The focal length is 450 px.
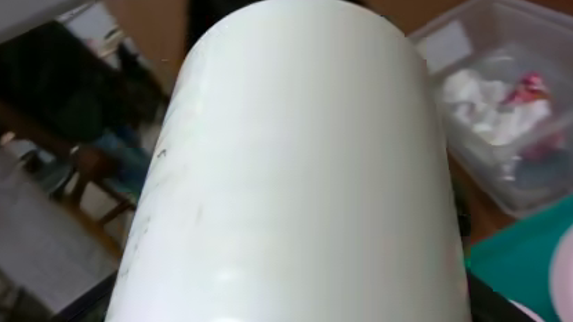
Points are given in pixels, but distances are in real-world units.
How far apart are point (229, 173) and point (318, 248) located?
0.061 feet

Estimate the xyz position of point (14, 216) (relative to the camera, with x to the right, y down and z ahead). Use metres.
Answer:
(-0.221, 0.045, 0.367)

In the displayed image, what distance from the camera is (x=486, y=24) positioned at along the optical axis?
67.6 cm

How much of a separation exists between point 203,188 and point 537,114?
536 mm

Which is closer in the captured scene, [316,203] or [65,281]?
[316,203]

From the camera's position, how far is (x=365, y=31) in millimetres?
89

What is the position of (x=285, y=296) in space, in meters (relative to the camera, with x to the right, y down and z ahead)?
(0.000, 0.018, 0.062)

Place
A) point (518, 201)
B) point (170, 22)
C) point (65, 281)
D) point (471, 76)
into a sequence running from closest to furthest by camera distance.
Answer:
1. point (65, 281)
2. point (518, 201)
3. point (471, 76)
4. point (170, 22)

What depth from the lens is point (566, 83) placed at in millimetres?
575

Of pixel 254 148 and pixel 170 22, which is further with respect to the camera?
pixel 170 22

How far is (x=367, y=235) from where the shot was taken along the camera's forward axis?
0.068m

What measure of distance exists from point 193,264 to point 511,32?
2.351 ft

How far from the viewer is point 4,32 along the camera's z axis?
0.930ft

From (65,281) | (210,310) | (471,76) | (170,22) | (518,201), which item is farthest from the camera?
(170,22)

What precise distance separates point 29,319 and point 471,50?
3.169 metres

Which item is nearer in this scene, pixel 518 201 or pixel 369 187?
pixel 369 187

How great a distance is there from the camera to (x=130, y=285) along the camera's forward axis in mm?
74

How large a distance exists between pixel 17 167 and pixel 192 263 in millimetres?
376

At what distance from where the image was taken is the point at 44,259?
1.285 feet

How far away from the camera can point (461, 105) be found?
581mm

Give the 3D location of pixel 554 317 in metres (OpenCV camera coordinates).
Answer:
(0.233, 0.135, 0.394)

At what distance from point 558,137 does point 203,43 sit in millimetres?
447

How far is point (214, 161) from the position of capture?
2.95 inches
